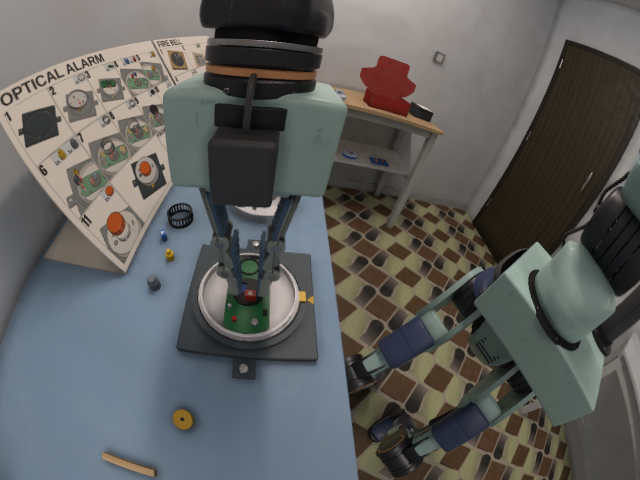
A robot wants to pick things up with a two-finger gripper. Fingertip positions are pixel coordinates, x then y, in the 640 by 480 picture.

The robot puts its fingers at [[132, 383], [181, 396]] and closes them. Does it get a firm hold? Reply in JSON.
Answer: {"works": false, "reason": "misses"}

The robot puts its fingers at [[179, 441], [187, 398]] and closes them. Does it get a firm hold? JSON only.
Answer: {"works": true}

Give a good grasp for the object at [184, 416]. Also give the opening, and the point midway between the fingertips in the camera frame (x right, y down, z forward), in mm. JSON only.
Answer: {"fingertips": [[184, 439], [187, 401]], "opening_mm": 41, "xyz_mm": [-128, 172, 167]}

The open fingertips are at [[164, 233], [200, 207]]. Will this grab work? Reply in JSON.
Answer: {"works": true}

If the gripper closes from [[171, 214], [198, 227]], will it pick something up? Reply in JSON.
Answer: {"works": false, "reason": "blocked"}

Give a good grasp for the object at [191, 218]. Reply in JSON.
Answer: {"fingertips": [[169, 231], [198, 211]]}

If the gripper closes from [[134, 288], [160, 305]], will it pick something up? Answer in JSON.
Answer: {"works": false, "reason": "misses"}

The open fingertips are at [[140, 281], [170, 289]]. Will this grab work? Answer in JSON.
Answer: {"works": true}

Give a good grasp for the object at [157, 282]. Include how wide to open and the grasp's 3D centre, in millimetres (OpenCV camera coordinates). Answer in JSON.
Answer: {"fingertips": [[143, 292], [166, 278]], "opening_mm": 37, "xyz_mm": [-205, 57, 257]}

